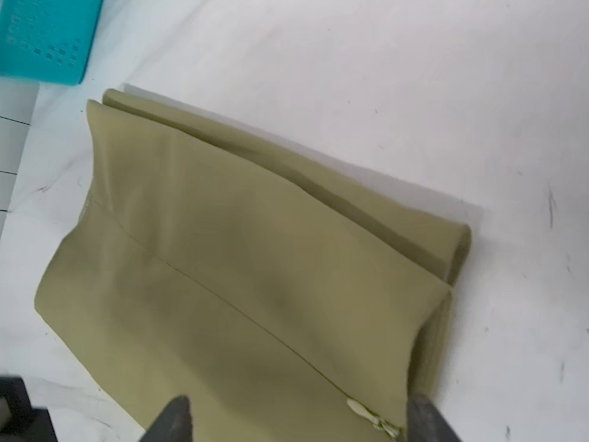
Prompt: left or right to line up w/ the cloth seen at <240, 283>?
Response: left

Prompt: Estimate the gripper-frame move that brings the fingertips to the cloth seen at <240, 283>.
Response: 3.8 cm to the left, 7.2 cm down, 13.6 cm forward

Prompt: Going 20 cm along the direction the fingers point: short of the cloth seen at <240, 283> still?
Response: no

